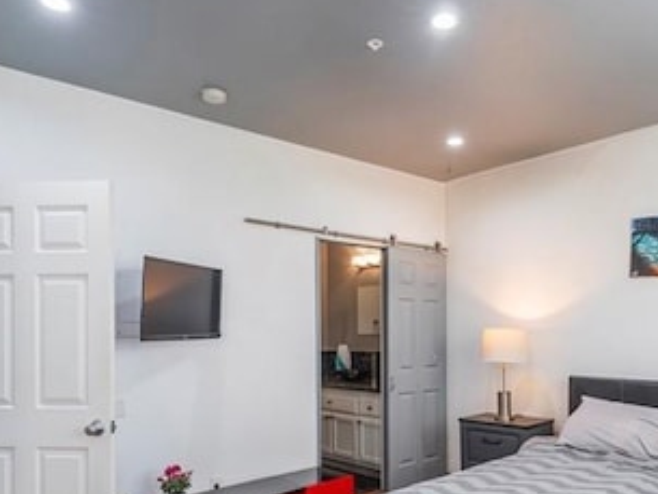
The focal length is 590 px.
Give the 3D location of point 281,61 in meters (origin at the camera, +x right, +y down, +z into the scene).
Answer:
(-0.22, -0.93, 3.26)

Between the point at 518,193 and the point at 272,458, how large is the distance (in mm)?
2826

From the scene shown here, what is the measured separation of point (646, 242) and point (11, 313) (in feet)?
12.5

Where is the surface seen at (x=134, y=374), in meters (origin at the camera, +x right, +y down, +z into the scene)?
(-1.14, 0.79, 3.66)

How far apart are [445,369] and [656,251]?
2069 millimetres

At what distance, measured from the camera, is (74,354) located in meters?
3.03

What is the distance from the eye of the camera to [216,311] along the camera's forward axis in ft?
13.1

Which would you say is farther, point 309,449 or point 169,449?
point 309,449

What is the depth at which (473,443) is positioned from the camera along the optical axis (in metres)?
4.29

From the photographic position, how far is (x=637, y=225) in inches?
155

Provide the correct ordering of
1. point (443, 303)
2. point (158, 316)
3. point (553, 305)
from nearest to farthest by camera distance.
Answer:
1. point (158, 316)
2. point (553, 305)
3. point (443, 303)

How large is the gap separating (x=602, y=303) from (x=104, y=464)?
335cm

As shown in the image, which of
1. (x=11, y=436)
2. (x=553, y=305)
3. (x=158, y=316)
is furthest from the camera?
(x=553, y=305)

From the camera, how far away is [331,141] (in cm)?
453

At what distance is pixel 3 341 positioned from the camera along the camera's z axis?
3075mm

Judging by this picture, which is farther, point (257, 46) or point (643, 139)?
point (643, 139)

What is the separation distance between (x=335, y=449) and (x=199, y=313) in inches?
93.9

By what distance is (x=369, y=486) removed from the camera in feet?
16.2

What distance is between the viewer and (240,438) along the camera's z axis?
13.4ft

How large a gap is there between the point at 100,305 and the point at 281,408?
5.69 ft

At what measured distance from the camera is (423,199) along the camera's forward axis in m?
5.34

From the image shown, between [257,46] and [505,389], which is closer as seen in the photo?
[257,46]

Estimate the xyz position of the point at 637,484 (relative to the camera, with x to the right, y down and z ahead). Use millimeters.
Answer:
(1541, 1180, 2667)
